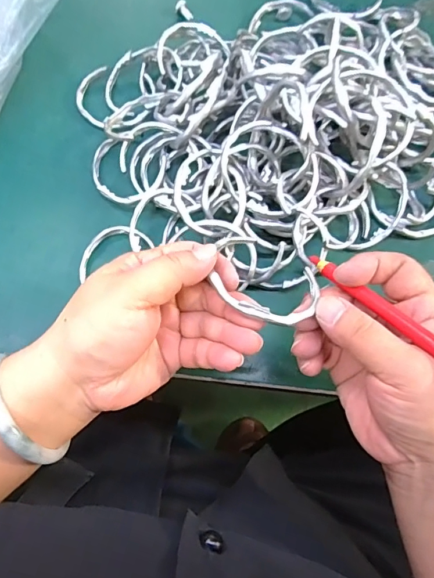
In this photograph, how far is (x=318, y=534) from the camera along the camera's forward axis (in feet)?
1.01

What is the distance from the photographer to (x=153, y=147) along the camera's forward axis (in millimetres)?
338

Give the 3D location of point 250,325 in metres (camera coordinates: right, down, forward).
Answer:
(0.017, 0.020, 0.227)

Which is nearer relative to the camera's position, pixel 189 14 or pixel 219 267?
pixel 219 267

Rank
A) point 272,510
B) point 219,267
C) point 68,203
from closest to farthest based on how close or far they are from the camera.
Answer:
point 219,267, point 272,510, point 68,203

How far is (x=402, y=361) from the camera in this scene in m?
0.21

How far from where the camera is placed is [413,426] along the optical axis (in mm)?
208

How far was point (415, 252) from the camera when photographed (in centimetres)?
33.3

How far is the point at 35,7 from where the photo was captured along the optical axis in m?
0.34

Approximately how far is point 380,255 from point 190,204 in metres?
0.14

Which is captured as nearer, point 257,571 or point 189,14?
point 257,571

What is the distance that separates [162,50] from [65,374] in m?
0.28

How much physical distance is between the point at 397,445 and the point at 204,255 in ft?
0.46

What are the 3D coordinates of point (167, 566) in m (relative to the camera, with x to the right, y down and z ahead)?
(-0.021, 0.116, 0.168)

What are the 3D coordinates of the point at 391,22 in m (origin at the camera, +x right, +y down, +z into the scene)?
(0.140, -0.214, 0.373)

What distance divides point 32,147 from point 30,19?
0.09 meters

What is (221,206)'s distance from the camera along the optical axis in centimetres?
32.2

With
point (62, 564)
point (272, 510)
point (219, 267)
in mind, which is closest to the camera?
point (62, 564)

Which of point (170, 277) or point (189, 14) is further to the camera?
point (189, 14)

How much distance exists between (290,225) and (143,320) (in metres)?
0.15

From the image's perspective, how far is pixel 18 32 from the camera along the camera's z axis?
1.097 feet

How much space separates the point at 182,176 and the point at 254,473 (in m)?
0.22

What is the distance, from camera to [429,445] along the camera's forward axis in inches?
8.26
